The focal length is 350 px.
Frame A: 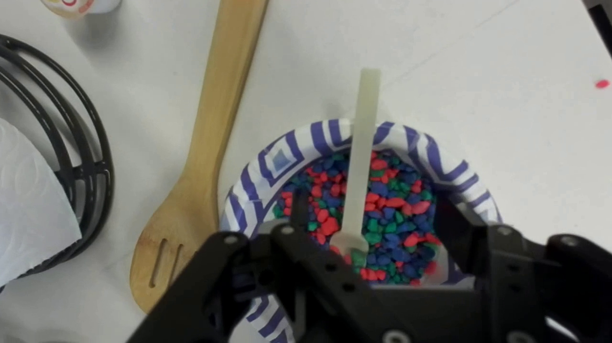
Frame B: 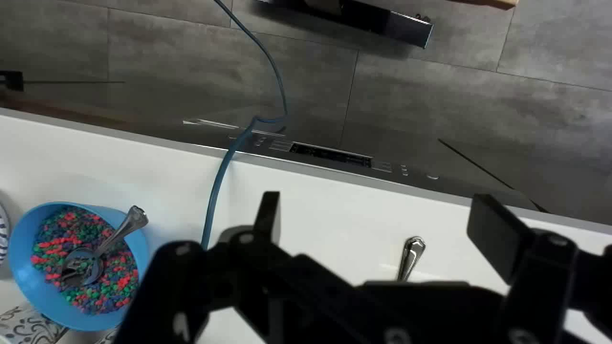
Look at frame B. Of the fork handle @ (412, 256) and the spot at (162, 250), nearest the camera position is the spot at (162, 250).
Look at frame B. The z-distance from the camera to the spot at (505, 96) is 46.6 inches.
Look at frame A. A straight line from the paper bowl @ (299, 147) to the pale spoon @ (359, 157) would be 1.2 inches long.
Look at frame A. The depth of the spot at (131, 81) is 8.5 inches.
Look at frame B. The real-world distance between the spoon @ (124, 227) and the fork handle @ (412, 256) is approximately 13.5 inches.
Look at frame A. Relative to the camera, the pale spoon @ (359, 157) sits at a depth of 6.6 inches.
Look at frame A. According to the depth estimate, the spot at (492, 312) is 3.0 inches from the camera.
